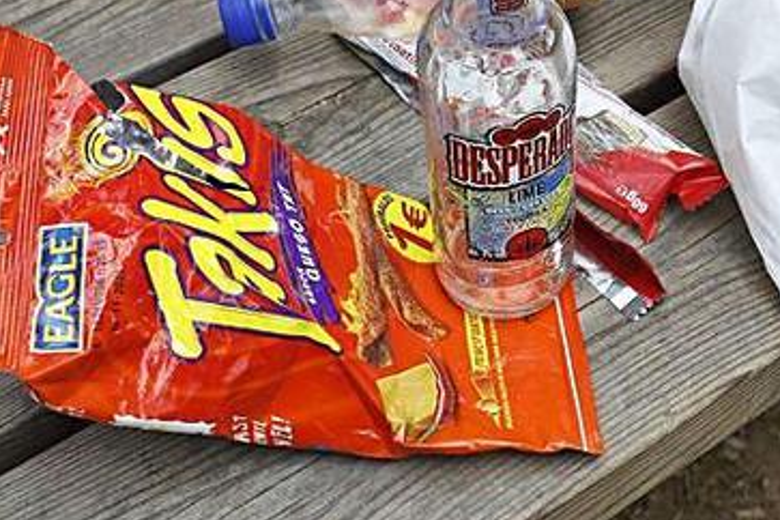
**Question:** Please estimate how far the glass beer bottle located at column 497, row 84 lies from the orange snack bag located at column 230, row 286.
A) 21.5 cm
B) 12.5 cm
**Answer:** B)

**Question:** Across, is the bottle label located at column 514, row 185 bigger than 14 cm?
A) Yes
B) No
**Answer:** B)

